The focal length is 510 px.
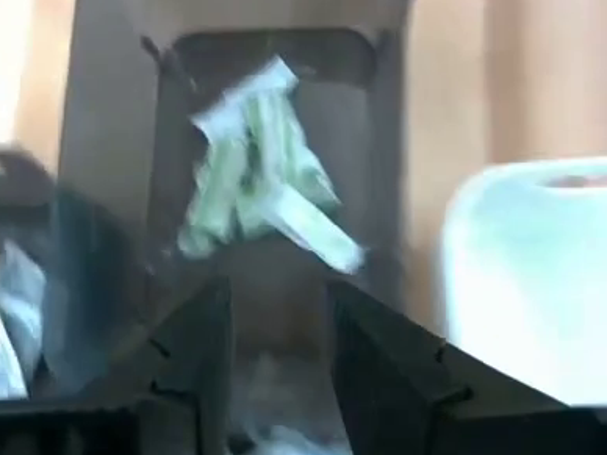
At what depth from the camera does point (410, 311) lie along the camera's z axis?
0.256 meters

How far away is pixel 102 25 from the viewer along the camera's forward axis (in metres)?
0.216

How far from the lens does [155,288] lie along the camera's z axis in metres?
0.259

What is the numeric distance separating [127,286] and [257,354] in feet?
0.244

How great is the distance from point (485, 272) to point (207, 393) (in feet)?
0.680

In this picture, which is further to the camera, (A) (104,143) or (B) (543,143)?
(B) (543,143)

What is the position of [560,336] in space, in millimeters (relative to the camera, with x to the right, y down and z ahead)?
(116, 50, 249)

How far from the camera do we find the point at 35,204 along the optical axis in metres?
0.266

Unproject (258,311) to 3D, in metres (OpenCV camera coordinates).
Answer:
(-0.023, 0.042, 0.256)

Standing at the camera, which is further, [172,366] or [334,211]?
[334,211]

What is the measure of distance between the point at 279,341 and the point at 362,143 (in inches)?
4.28

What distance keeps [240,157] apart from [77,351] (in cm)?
12.1

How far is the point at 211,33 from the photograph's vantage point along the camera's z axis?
272 mm

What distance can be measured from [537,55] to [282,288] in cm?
17.4

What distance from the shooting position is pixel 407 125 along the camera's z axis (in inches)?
10.50

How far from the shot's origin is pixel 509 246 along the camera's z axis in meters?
0.250

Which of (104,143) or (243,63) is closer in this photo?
(104,143)

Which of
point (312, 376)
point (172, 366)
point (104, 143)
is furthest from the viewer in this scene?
point (312, 376)

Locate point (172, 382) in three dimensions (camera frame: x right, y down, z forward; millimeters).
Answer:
(-16, 19, 62)

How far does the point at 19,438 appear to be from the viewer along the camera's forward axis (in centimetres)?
3.4

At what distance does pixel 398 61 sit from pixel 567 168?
0.111 metres

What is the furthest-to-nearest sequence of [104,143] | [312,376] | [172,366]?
1. [312,376]
2. [104,143]
3. [172,366]

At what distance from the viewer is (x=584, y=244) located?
0.249 m
